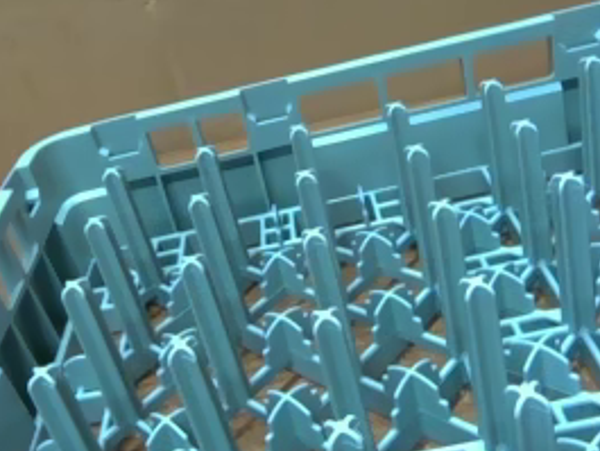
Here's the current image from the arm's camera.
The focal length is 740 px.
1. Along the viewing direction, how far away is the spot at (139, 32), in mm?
592 mm.
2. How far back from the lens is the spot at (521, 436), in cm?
Roughly 22.6 cm from the viewpoint.
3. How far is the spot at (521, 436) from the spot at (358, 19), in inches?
16.7 in or so.
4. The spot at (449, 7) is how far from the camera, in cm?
Roughly 57.7 cm.
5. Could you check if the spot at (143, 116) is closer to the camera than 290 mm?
nope
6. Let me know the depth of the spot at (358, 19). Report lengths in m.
0.583 m, roughly.
